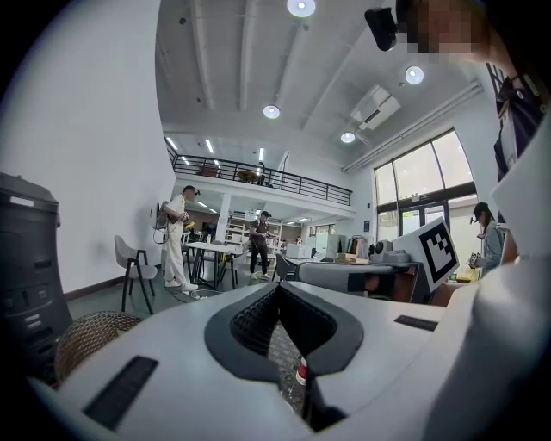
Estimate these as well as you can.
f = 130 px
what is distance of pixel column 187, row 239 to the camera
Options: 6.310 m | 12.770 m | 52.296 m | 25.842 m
6.310 m
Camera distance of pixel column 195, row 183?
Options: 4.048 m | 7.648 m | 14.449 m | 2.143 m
4.048 m
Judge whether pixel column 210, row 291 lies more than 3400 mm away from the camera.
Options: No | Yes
No
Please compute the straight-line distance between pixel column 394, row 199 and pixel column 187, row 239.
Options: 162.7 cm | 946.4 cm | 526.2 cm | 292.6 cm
946.4 cm
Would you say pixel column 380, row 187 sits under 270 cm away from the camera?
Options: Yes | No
No
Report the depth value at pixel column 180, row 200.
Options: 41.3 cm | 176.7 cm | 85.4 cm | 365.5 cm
176.7 cm
